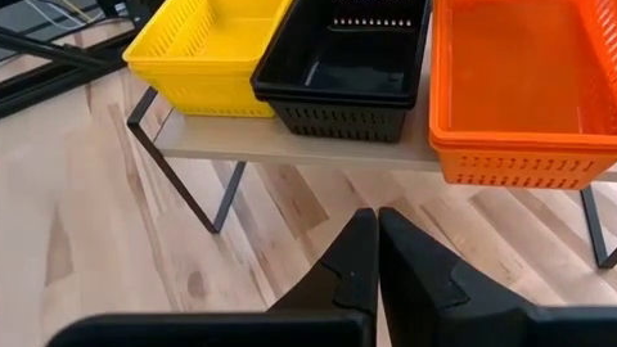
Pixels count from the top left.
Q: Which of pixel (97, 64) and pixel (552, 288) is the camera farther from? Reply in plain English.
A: Measured from the camera, the farther of pixel (97, 64) and pixel (552, 288) is pixel (97, 64).
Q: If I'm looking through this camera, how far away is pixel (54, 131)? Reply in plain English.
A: The scene depth at pixel (54, 131) is 66.4 cm.
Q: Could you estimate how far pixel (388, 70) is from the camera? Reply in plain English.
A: From the look of it, pixel (388, 70) is 35.7 cm from the camera.
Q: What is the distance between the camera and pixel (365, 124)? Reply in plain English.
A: From the lens, pixel (365, 124) is about 29.5 cm away.
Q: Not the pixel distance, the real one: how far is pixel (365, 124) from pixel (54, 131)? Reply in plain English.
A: distance from pixel (365, 124) to pixel (54, 131) is roughly 56.7 cm
